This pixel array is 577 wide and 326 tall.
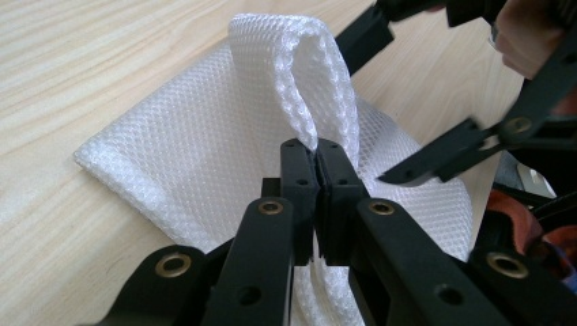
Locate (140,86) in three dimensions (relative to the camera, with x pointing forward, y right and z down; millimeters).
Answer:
(175, -88, -46)

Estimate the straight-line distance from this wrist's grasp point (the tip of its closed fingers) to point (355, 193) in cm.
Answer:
3.6

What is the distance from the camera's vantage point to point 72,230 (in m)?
0.135

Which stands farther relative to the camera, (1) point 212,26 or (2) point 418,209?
(1) point 212,26

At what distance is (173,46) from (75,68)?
58 millimetres

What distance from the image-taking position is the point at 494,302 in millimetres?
51

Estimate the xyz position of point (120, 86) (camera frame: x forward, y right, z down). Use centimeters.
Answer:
(17.0, -9.8, -4.5)

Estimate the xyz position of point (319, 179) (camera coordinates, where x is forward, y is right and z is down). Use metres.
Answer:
(0.089, 0.009, 0.005)

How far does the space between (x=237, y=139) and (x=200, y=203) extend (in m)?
0.045

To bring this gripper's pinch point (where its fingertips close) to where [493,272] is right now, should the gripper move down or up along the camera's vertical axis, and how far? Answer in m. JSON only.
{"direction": "down", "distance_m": 0.018}

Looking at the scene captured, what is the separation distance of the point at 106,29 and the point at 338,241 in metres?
0.191

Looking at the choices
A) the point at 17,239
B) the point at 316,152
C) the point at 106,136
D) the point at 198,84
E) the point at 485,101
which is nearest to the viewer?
the point at 316,152

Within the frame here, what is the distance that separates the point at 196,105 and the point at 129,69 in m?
0.045

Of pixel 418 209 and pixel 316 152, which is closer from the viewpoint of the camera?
pixel 316 152

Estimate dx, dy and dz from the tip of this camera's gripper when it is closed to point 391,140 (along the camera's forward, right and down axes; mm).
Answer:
(103, 65, -18)

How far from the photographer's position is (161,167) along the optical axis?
0.154 meters

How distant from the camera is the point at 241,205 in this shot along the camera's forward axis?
16.5 cm

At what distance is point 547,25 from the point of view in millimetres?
150

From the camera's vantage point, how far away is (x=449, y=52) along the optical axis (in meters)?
0.335

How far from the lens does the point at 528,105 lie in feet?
0.432

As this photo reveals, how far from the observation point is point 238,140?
178 millimetres

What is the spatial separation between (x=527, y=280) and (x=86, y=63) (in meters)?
0.211

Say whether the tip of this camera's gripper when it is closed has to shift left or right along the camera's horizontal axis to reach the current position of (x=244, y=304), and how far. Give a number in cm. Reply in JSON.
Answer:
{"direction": "left", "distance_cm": 1.7}

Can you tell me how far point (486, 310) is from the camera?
4.4 centimetres

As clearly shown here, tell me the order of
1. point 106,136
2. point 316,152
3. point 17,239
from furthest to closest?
point 106,136 → point 17,239 → point 316,152

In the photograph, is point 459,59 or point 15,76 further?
point 459,59

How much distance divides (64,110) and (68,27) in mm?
56
